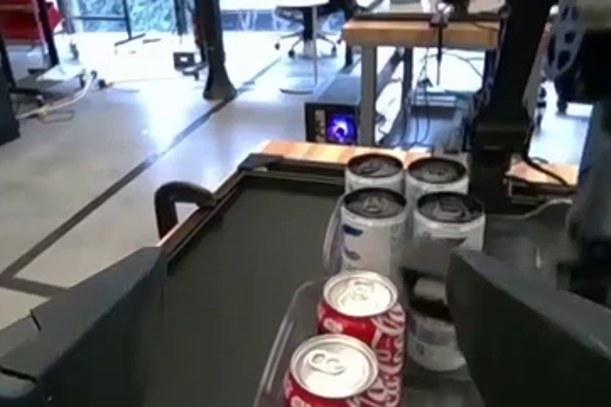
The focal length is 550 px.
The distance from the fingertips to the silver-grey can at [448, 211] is 0.368 m.
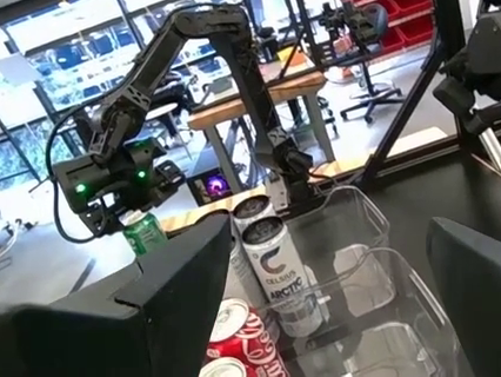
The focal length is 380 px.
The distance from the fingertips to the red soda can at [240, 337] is 0.304 m.
